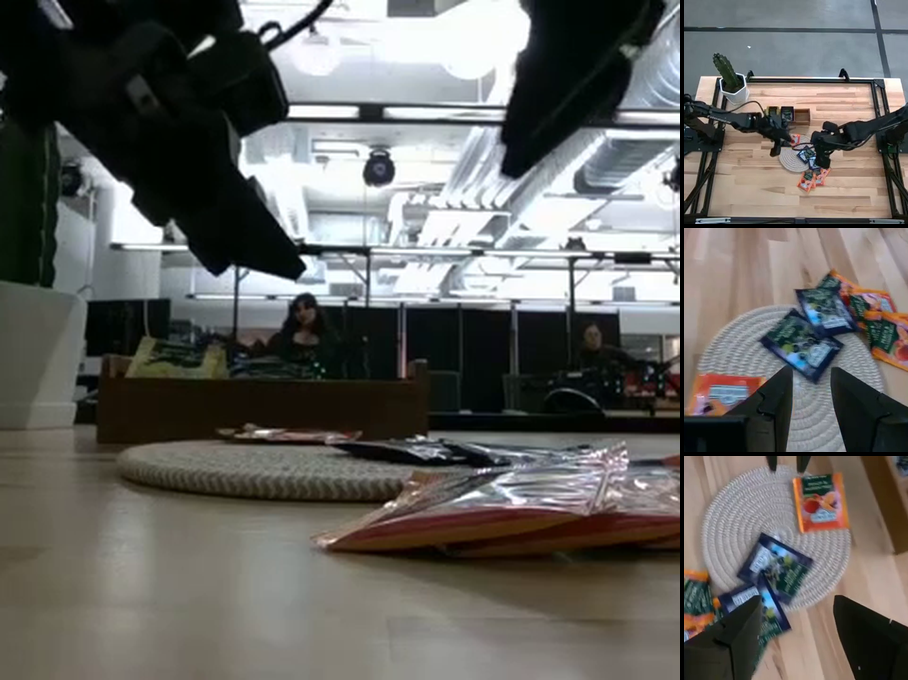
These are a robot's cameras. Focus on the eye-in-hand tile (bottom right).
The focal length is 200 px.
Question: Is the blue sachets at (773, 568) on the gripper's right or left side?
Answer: left

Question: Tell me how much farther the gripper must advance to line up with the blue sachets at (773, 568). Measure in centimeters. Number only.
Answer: 14.0

